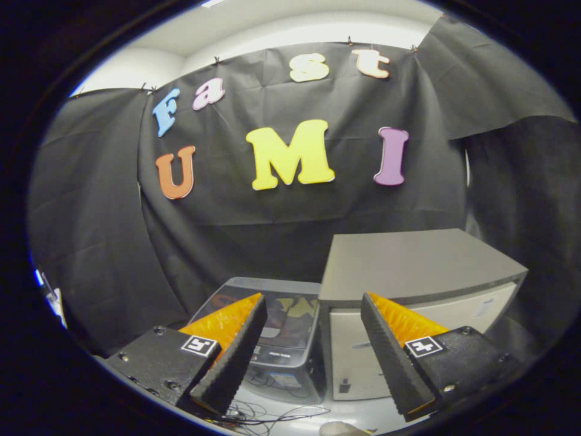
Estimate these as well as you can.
[request] how far is it the small dark washing machine seen at (283, 339) to the grey box-like cabinet seen at (410, 272)
No need to be exact.
[reply] 378 mm.
[request] Depth of the small dark washing machine seen at (283, 339) from the viewer? No need to be exact.
[reply] 415 mm.
[request] What's the difference between how far the surface at (180, 273) is and how far the surface at (205, 310) is from the camera? No need to be exact.
[reply] 557 mm.
[request] quick q: the grey box-like cabinet seen at (410, 272) under 600 mm from the cam?
[reply] Yes.
